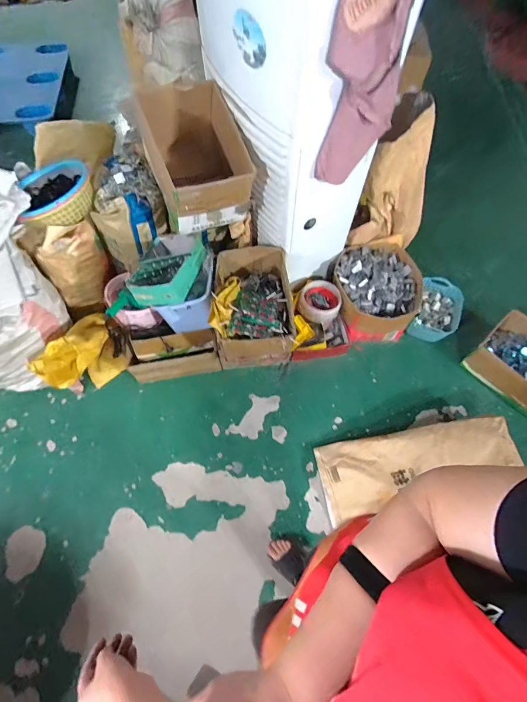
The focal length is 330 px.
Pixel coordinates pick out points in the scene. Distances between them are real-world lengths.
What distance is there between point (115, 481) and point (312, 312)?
3.406 feet

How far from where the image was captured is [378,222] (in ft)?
4.603

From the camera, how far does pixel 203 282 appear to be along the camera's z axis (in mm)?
1223

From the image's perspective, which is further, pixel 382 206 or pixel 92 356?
pixel 382 206

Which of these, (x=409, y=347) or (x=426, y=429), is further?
(x=409, y=347)

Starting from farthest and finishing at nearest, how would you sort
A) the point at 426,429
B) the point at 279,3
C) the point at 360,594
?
1. the point at 426,429
2. the point at 279,3
3. the point at 360,594

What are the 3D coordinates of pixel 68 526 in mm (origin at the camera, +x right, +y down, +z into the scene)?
(-714, 643, 1227)

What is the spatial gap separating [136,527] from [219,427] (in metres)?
0.461

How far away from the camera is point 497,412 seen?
1.408m

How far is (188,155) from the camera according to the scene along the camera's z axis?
1187 millimetres

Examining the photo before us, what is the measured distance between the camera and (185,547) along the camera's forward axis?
119.1 cm

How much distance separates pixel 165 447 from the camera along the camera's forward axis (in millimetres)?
1353

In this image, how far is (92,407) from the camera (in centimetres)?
140.4

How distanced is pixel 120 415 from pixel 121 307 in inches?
18.02

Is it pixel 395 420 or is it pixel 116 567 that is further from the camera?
pixel 395 420

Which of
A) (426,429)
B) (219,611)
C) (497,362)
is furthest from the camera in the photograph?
(497,362)

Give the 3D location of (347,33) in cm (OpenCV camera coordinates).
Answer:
(17.3, -65.5, 68.9)

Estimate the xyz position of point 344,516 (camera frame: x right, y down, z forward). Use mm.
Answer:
(290, 598, 1205)

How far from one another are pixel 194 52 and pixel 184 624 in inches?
83.19

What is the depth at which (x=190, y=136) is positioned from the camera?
3.750ft

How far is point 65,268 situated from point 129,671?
1.340 m

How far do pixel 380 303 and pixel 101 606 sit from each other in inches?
58.22

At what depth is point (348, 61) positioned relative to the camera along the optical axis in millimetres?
729
